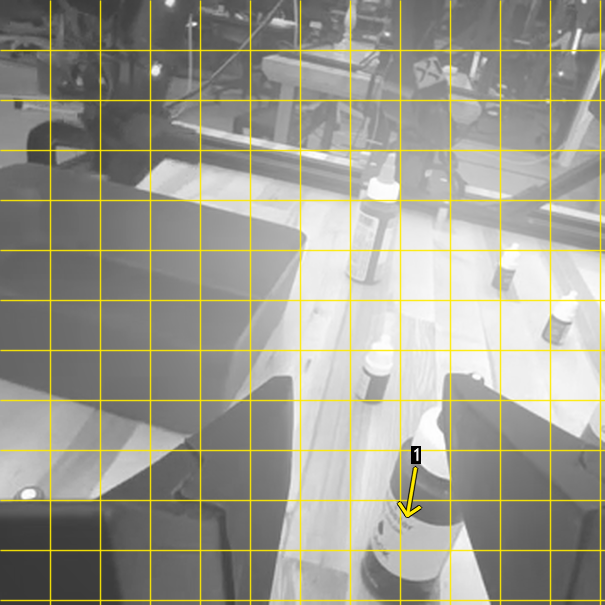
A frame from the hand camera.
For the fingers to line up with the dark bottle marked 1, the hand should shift 24 millimetres right.
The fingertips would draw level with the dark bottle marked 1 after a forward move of 81 millimetres.
